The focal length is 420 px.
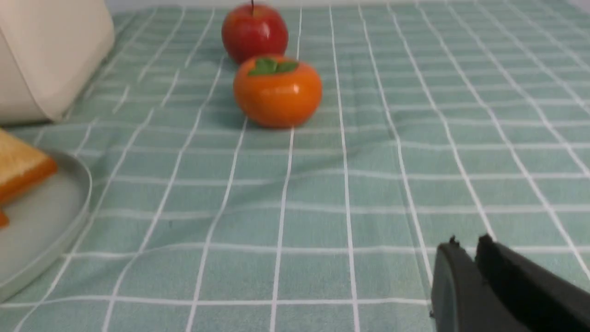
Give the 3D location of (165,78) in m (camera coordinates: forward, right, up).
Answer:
(0.482, -0.159, 0.110)

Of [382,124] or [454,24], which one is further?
[454,24]

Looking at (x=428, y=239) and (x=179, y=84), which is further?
(x=179, y=84)

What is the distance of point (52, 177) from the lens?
1.136 feet

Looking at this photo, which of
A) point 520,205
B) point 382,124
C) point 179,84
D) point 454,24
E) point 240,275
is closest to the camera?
point 240,275

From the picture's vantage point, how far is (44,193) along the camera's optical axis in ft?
1.09

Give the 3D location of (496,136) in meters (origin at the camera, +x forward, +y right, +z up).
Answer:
(0.359, 0.164, 0.032)

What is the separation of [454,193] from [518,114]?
12.9 centimetres

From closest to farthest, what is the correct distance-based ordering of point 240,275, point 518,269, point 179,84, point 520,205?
1. point 518,269
2. point 240,275
3. point 520,205
4. point 179,84

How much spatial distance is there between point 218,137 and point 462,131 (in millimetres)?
217

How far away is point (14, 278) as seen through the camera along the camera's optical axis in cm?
25.2

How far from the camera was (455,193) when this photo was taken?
31.0cm

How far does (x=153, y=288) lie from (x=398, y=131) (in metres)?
0.24

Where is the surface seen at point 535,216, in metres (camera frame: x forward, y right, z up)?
(0.290, 0.160, -0.030)

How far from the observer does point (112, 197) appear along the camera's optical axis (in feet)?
1.08

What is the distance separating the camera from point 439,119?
15.06 inches

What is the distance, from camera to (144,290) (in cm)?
26.0

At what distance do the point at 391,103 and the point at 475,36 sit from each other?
19.3cm

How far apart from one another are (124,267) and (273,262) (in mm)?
97

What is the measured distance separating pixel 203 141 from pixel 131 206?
9.0 cm

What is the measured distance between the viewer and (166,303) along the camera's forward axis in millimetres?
253

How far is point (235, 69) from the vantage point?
490 mm

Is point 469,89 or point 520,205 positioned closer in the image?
point 520,205
